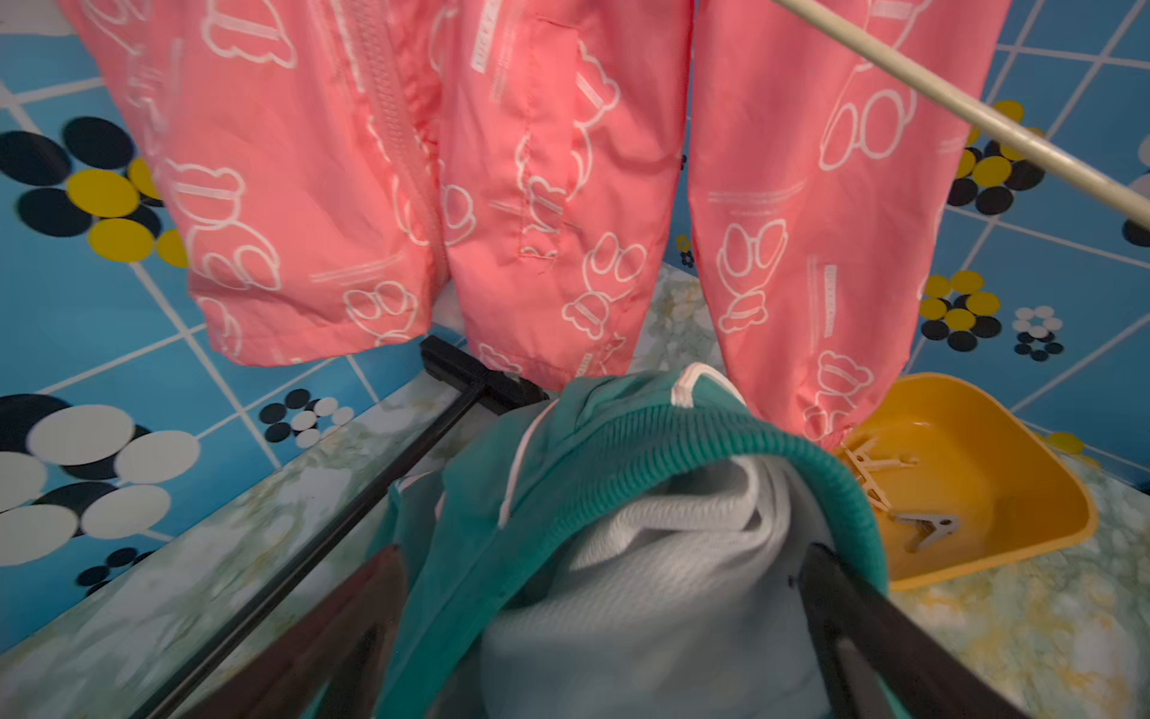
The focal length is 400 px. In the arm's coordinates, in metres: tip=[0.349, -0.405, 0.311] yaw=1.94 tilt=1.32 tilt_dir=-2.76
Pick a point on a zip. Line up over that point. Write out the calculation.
Zip: pixel (389, 93)
Spot straight below the gripper: below the image
Error right in the image ≈ -0.099 m
Error up in the image ≈ 0.185 m
Image right, in the arm's axes = (cos(yaw), sin(yaw)) = (cos(1.94), sin(1.94)) = (-0.361, 0.933)
Image up, in the arm's axes = (-sin(yaw), cos(yaw)) = (-0.933, -0.361)
Move = error right · image right + error up · image up = -0.099 · (-0.361, 0.933) + 0.185 · (-0.933, -0.361) = (-0.137, -0.159) m
New position = tip + move = (0.349, -0.405) + (-0.137, -0.159) = (0.212, -0.564) m
Distance to move = √((-0.137)² + (-0.159)²) = 0.210 m
Lined up before the move (within 0.02 m)? 0.210 ≥ 0.02, so no
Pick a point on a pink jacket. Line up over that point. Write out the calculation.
Pink jacket: pixel (377, 148)
Spot straight below the gripper: below the image
Error right in the image ≈ -0.110 m
Error up in the image ≈ 0.179 m
Image right, in the arm's axes = (cos(yaw), sin(yaw)) = (cos(1.94), sin(1.94)) = (-0.361, 0.933)
Image up, in the arm's axes = (-sin(yaw), cos(yaw)) = (-0.933, -0.361)
Move = error right · image right + error up · image up = -0.110 · (-0.361, 0.933) + 0.179 · (-0.933, -0.361) = (-0.127, -0.167) m
New position = tip + move = (0.349, -0.405) + (-0.127, -0.167) = (0.222, -0.572) m
Distance to move = √((-0.127)² + (-0.167)²) = 0.210 m
Lined up before the move (within 0.02 m)? 0.210 ≥ 0.02, so no
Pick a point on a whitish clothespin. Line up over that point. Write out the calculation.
Whitish clothespin: pixel (936, 525)
Spot straight below the gripper: below the image
Error right in the image ≈ 0.306 m
Error up in the image ≈ 0.131 m
Image right, in the arm's axes = (cos(yaw), sin(yaw)) = (cos(1.94), sin(1.94)) = (-0.361, 0.933)
Image up, in the arm's axes = (-sin(yaw), cos(yaw)) = (-0.933, -0.361)
Move = error right · image right + error up · image up = 0.306 · (-0.361, 0.933) + 0.131 · (-0.933, -0.361) = (-0.233, 0.238) m
New position = tip + move = (0.349, -0.405) + (-0.233, 0.238) = (0.116, -0.167) m
Distance to move = √((-0.233)² + 0.238²) = 0.333 m
Lined up before the move (within 0.02 m)? 0.333 ≥ 0.02, so no
